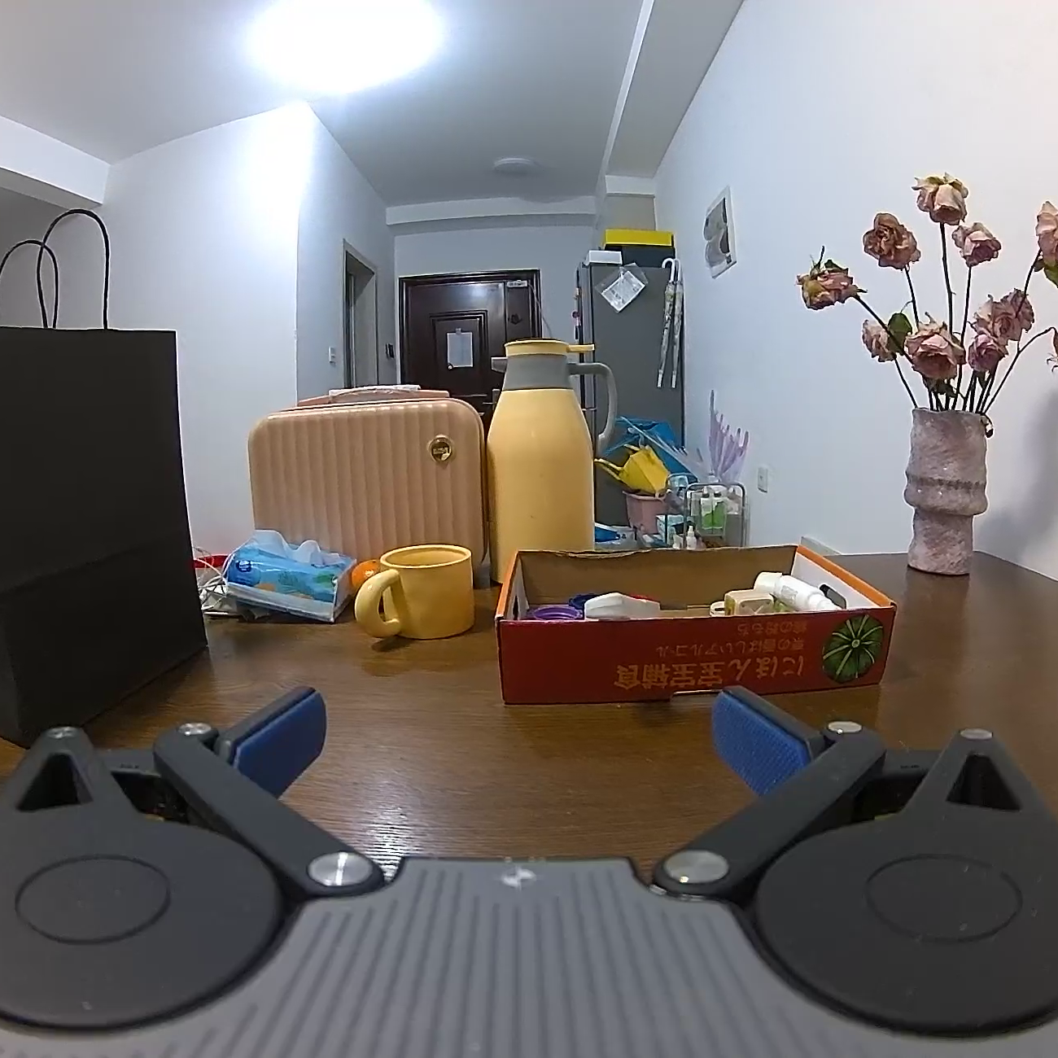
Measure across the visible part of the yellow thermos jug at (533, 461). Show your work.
Actual size ≈ 13.4 cm
Edge pixels: (487, 458), (592, 466)
Size in the image = √((592 − 487)² + (466 − 458)²) = 105 px
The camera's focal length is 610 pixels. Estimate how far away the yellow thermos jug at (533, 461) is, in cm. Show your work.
Distance = focal length × actual size ÷ size in the image = 610 × 13.4 ÷ 105 = 77.8 cm
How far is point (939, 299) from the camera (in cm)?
95.0
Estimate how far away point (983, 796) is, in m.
0.072
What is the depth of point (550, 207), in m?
4.404
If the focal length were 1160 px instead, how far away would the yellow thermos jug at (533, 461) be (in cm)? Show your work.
Distance = focal length × actual size ÷ size in the image = 1160 × 13.4 ÷ 105 = 148.0 cm
